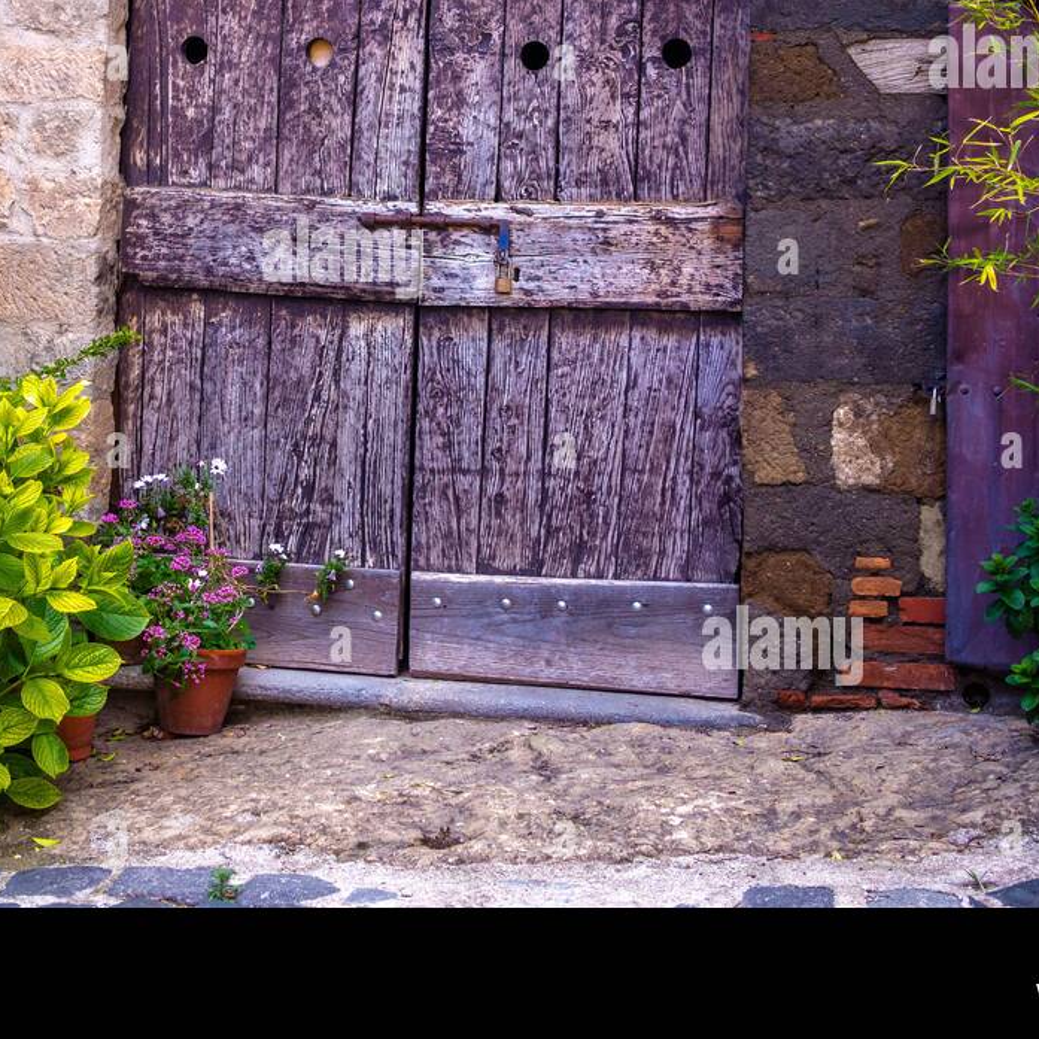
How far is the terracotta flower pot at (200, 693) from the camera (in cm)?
406.6
